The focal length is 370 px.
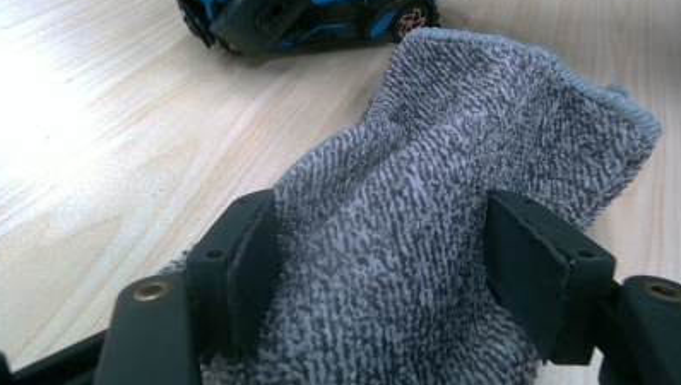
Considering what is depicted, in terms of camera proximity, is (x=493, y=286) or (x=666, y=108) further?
(x=666, y=108)

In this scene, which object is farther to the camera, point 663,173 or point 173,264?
point 663,173

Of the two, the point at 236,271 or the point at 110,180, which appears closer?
the point at 236,271

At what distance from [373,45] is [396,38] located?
1.2 centimetres

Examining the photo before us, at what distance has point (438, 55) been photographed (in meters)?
0.130

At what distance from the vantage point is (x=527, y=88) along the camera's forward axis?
114mm

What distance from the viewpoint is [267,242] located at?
8.9cm

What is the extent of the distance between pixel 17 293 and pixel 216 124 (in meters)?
0.087

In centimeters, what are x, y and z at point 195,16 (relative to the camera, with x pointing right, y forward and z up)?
(-6.4, 16.5, 7.8)

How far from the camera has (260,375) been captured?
73 mm

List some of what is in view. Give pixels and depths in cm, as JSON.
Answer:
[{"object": "bunched grey towel", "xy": [426, 245], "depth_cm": 8.5}]

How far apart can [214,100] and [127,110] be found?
0.119 feet

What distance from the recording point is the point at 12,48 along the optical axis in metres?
0.179

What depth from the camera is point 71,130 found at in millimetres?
149

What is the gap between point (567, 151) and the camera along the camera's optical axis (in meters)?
0.113

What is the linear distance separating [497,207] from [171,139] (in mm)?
125

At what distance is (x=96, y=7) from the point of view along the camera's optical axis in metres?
0.208

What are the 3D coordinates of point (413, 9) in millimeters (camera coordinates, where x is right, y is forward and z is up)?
(38, 191, 95)
